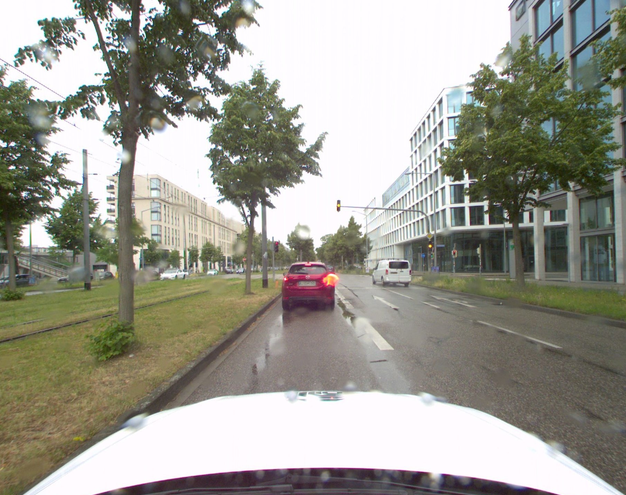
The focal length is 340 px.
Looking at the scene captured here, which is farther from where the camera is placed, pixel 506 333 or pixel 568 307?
pixel 568 307

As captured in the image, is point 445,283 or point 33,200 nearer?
point 33,200

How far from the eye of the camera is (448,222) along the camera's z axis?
51.0 m

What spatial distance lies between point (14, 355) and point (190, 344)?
2.93m

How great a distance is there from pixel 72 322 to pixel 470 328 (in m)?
10.2

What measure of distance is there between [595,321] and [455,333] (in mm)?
4647

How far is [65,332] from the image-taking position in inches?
296

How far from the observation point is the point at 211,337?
629cm

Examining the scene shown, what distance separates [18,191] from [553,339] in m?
21.4

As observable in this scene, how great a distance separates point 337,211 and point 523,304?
15.2m

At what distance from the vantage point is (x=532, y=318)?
9148mm

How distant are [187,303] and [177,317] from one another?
146 inches

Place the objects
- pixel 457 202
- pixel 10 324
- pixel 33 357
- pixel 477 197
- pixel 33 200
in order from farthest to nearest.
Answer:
pixel 457 202, pixel 477 197, pixel 33 200, pixel 10 324, pixel 33 357

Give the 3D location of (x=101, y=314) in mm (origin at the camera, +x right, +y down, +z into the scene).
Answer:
(-6511, 2039, 10171)

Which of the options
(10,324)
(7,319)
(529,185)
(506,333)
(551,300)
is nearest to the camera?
(506,333)

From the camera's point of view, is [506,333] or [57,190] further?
[57,190]

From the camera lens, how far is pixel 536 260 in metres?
30.6

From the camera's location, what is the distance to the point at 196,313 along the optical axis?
984 cm

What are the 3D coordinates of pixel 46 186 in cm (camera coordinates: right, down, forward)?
(-1322, -294, 1665)

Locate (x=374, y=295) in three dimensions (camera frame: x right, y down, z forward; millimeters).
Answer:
(3032, 2376, 16643)

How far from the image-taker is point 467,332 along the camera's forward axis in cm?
726

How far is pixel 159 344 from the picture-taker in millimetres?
5848

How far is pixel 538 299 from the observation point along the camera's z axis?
1182cm
